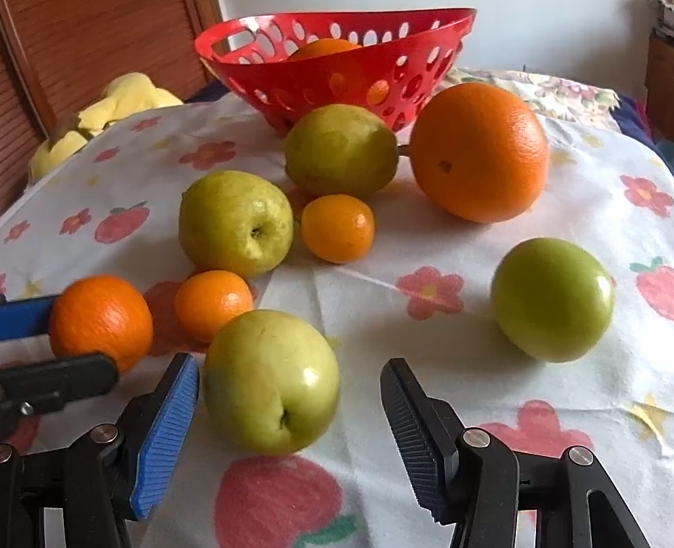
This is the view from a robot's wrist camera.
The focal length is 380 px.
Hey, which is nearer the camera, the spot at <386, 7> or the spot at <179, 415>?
Going with the spot at <179, 415>.
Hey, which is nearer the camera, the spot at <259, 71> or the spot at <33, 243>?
Going with the spot at <259, 71>.
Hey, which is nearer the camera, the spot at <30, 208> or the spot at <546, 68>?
Going with the spot at <30, 208>.
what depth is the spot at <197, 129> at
Its depth is about 36 centimetres.
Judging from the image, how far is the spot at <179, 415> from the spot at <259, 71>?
About 21 centimetres, straight-line.
